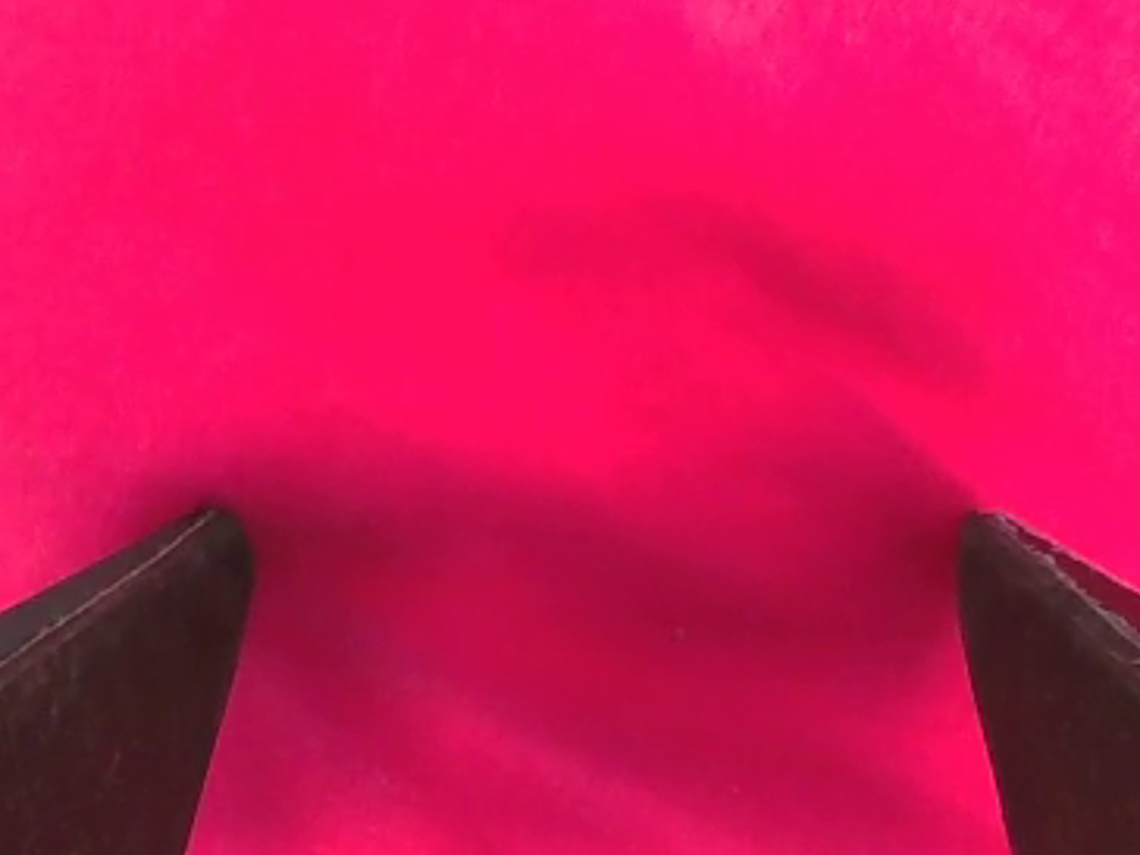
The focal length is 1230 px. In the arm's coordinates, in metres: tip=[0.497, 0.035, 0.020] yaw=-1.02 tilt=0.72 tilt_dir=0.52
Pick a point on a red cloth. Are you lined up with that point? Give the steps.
Red cloth: pixel (606, 98)
Where the gripper would land, going straight down: (598, 537)
Error right in the image ≈ 0.001 m
Error up in the image ≈ 0.052 m
Image right, in the arm's axes = (cos(yaw), sin(yaw)) = (cos(-1.02), sin(-1.02)) = (0.523, -0.852)
Image up, in the arm's axes = (-sin(yaw), cos(yaw)) = (0.852, 0.523)
Move = error right × image right + error up × image up = 0.001 × (0.523, -0.852) + 0.052 × (0.852, 0.523) = (0.045, 0.026) m
Goal = tip + move = (0.497, 0.035) + (0.045, 0.026) = (0.542, 0.061) m
Length of the move = √(0.045² + 0.026²) = 0.052 m
Lined up (within 0.02 m)? 0.052 ≥ 0.02, so no
